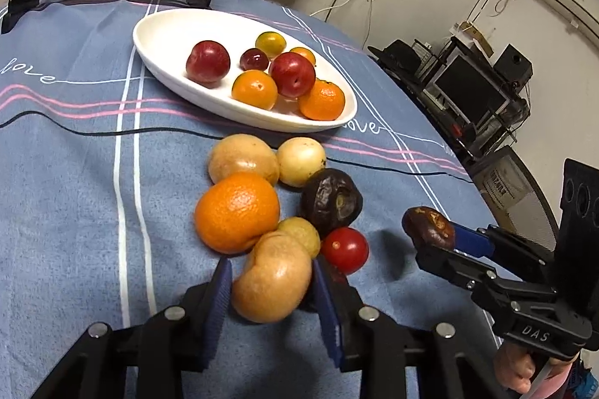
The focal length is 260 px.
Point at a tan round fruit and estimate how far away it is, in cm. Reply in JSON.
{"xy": [238, 152], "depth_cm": 15.5}
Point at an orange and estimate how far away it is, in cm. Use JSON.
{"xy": [238, 210], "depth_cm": 12.0}
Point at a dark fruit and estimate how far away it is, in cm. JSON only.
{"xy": [207, 65], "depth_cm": 19.7}
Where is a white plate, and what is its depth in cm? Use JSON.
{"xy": [164, 38], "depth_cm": 23.6}
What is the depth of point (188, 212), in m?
0.147
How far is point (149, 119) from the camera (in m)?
0.171
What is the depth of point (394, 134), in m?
0.325
